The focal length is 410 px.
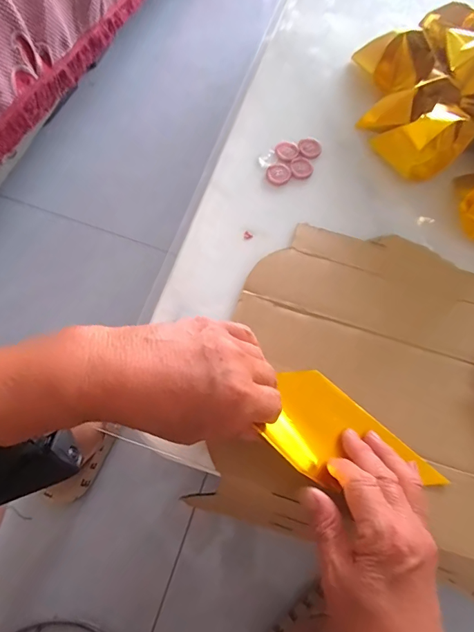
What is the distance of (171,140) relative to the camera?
1.299 meters

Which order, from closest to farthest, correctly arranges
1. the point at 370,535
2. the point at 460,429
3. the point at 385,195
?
the point at 370,535
the point at 460,429
the point at 385,195

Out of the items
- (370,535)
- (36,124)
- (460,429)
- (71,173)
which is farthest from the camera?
(71,173)

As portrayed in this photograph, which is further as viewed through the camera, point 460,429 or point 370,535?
point 460,429

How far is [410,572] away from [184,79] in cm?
136.1

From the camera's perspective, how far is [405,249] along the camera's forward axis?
407 millimetres

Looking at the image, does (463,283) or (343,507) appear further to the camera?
(463,283)

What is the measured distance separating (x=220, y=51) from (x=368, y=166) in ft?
3.479

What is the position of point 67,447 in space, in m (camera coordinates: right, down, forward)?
(-0.115, 0.089, 0.280)

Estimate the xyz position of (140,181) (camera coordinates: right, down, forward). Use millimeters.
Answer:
(-309, -430, 1321)

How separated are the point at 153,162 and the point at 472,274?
1125 mm

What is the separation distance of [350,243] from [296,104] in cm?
18.8

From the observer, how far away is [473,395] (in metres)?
0.352

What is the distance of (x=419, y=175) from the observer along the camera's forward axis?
44.5 centimetres

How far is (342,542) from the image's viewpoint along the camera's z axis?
25.7cm

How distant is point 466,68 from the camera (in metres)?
0.427

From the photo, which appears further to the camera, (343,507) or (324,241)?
(324,241)

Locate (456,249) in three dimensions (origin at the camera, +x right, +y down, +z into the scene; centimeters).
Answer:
(22.0, -6.6, 41.4)

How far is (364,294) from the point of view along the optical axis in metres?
0.382

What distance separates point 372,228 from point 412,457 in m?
0.220

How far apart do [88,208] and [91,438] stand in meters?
0.859

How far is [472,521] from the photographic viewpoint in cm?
31.9

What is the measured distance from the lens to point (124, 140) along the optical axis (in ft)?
4.122
